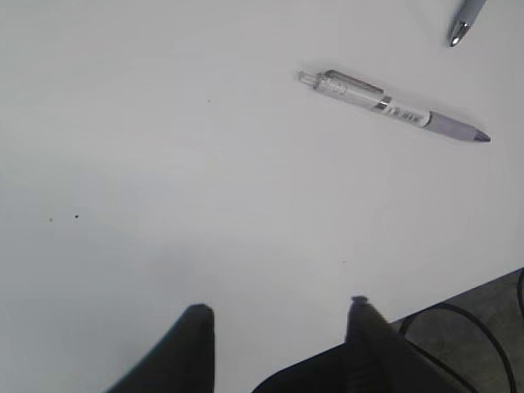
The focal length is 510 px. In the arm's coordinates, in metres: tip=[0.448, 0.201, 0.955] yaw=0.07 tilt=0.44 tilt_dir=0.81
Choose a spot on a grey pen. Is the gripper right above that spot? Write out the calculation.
Grey pen: pixel (332, 83)
Spot straight below the gripper: (169, 237)
Error right in the picture ≈ 0.099 m
Error up in the picture ≈ 0.093 m
Picture right, in the arm's axes = (cos(yaw), sin(yaw)) = (cos(0.07), sin(0.07)) = (0.998, 0.070)
Picture up, in the arm's axes = (-sin(yaw), cos(yaw)) = (-0.070, 0.998)
Move = error right * picture right + error up * picture up = 0.099 * (0.998, 0.070) + 0.093 * (-0.070, 0.998) = (0.092, 0.100) m
New position = tip + move = (0.448, 0.201) + (0.092, 0.100) = (0.540, 0.301) m
Length of the move = sqrt(0.092^2 + 0.100^2) = 0.136 m
Lined up (within 0.02 m)? 0.136 >= 0.02, so no
